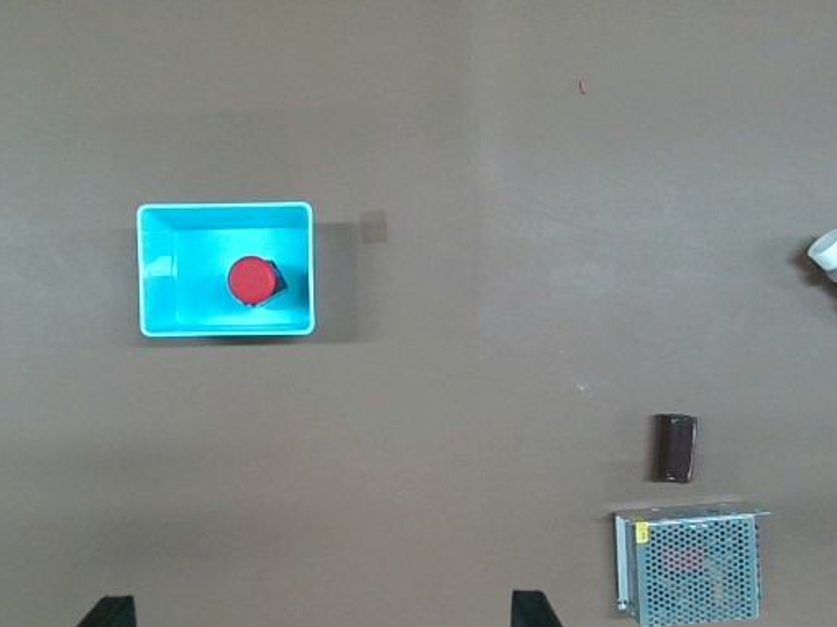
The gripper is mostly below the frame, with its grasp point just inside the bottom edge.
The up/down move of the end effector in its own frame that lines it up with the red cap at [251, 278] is 104 mm up.
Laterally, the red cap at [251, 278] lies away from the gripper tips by 84 mm to the left.
